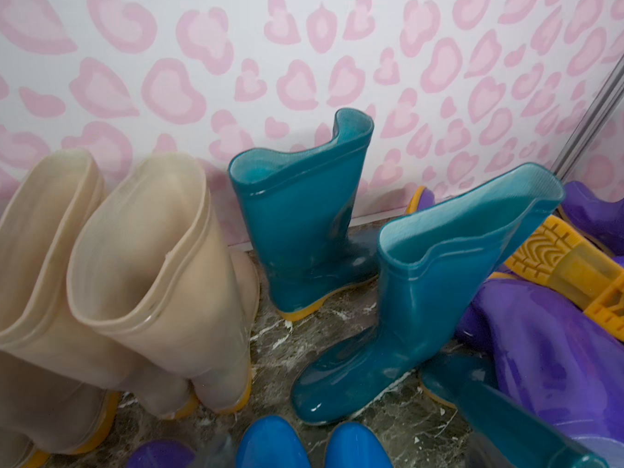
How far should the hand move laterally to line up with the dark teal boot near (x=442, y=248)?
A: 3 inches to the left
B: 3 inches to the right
B
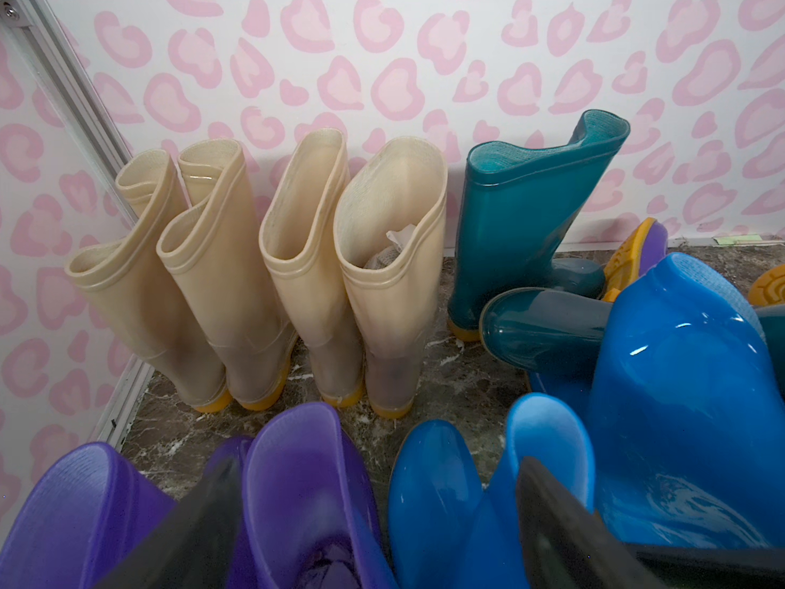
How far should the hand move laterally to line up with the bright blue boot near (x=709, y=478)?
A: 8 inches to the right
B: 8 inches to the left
A
